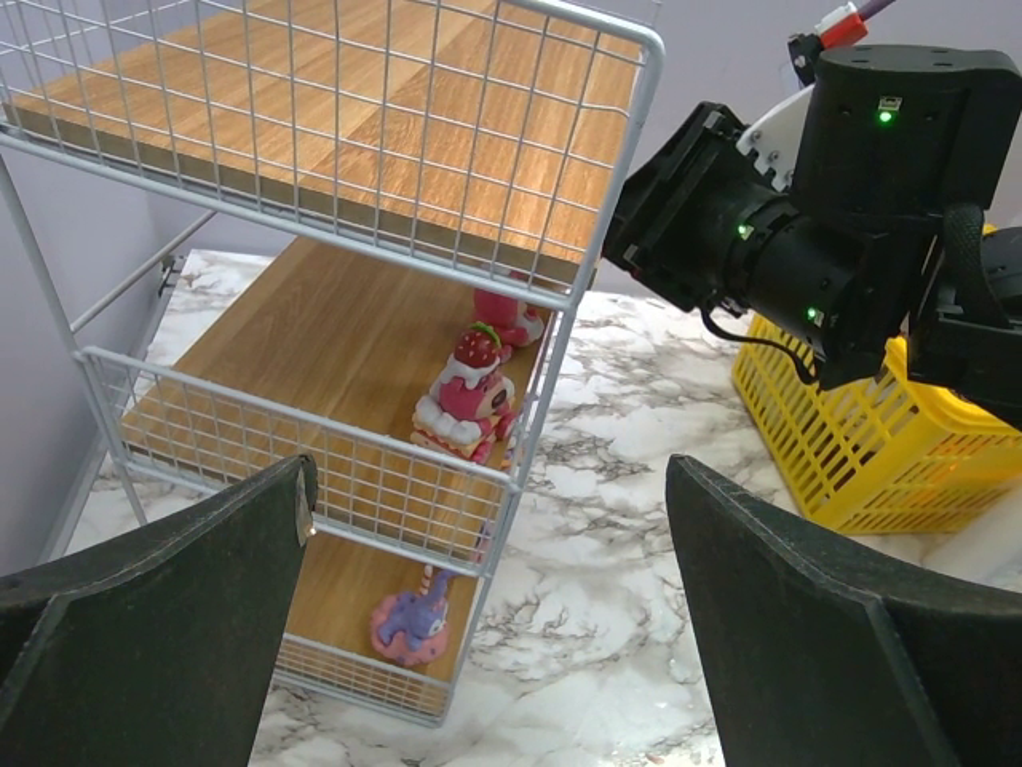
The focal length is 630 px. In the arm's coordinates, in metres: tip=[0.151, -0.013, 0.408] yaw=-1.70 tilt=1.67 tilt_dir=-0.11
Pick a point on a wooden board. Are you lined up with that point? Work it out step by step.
Wooden board: at (272, 128)
Where the gripper would land if lowered straight down: below the picture
Offset right in the picture ≈ -0.081 m
Offset up in the picture ≈ 0.120 m
Picture right, in the arm's axes = (cos(yaw), sin(yaw)) = (cos(-1.70), sin(-1.70)) = (-0.129, -0.992)
Picture up, in the arm's axes = (-sin(yaw), cos(yaw)) = (0.992, -0.129)
Move = offset right × picture right + offset up × picture up = -0.081 × (-0.129, -0.992) + 0.120 × (0.992, -0.129) = (0.129, 0.065) m
New position = tip + move = (0.151, -0.013) + (0.129, 0.065) = (0.280, 0.052) m
Distance to move = √(0.129² + 0.065²) = 0.144 m
Lined up (within 0.02 m)? 0.144 ≥ 0.02, so no
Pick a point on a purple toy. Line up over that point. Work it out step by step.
Purple toy: at (409, 622)
Where the gripper would land if lowered straight down: below the picture
Offset right in the picture ≈ -0.002 m
Offset up in the picture ≈ 0.124 m
Picture right, in the arm's axes = (cos(yaw), sin(yaw)) = (cos(-1.70), sin(-1.70)) = (-0.129, -0.992)
Picture up, in the arm's axes = (-sin(yaw), cos(yaw)) = (0.992, -0.129)
Move = offset right × picture right + offset up × picture up = -0.002 × (-0.129, -0.992) + 0.124 × (0.992, -0.129) = (0.123, -0.014) m
New position = tip + move = (0.151, -0.013) + (0.123, -0.014) = (0.274, -0.027) m
Distance to move = √(0.123² + (-0.014)²) = 0.124 m
Lined up before the move (within 0.02 m)? 0.124 ≥ 0.02, so no
